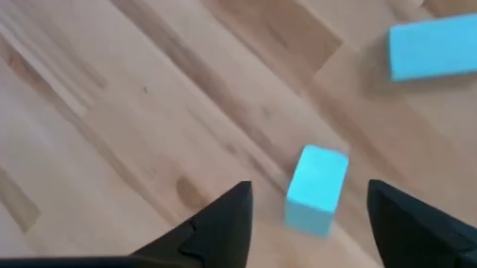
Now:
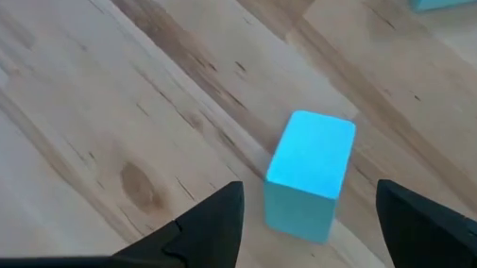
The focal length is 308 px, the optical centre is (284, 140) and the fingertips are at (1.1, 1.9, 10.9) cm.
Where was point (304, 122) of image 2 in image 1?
[312, 154]
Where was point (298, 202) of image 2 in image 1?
[308, 213]
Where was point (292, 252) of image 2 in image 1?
[303, 244]
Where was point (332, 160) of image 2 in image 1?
[331, 183]
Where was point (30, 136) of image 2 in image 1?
[104, 154]
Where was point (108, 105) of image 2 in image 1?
[166, 134]
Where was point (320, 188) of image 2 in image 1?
[322, 203]
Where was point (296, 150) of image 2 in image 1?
[307, 174]
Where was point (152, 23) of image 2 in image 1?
[200, 76]
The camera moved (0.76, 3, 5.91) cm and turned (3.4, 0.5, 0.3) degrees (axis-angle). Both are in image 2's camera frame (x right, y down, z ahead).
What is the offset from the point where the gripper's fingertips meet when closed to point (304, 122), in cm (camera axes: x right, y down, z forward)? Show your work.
In image 1: (312, 154)
Lens distortion: small
With the camera's turn undone = (312, 154) rotated by (-3.4, -0.5, -0.3) degrees = (310, 172)
Parallax in y = 172 - 122 = 50 px
Pixels from centre = 172 - 140 = 32 px
Depth = (focal length · move down - pixels from centre · move ahead) / parallax = (308 · 3 - 32 · 5.91) / 50 = (924 - 189.12) / 50 = 734.88 / 50 = 14.7 cm
Right of the camera = (x - centre x) · depth / focal length = (304 - 284) · 14.7 / 308 = 1.0 cm
Down from the camera = (y - centre y) · depth / focal length = (122 - 140) · 14.7 / 308 = -0.9 cm
From the fingertips = (right, down, depth) - fingertips = (1.0, -0.9, 14.7) - (1.1, 1.9, 10.9) = (-0.1, -2.8, 3.8) cm
Would the fingertips close on that exact spot? no
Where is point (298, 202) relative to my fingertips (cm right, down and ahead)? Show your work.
In image 1: (308, 213)
Lens distortion: small
With the camera's turn undone = (308, 213) rotated by (-3.4, -0.5, -0.3) degrees = (306, 232)
Parallax in y = 232 - 202 = 30 px
Pixels from centre = 232 - 140 = 92 px
Depth = (focal length · move down - pixels from centre · move ahead) / parallax = (308 · 3 - 92 · 5.91) / 30 = (924 - 543.72) / 30 = 380.28 / 30 = 12.7 cm
Right of the camera = (x - centre x) · depth / focal length = (298 - 284) · 12.7 / 308 = 0.6 cm
Down from the camera = (y - centre y) · depth / focal length = (202 - 140) · 12.7 / 308 = 2.6 cm
From the fingertips = (right, down, depth) - fingertips = (0.6, 2.6, 12.7) - (1.1, 1.9, 10.9) = (-0.5, 0.7, 1.8) cm
Would the fingertips close on that exact spot? maybe
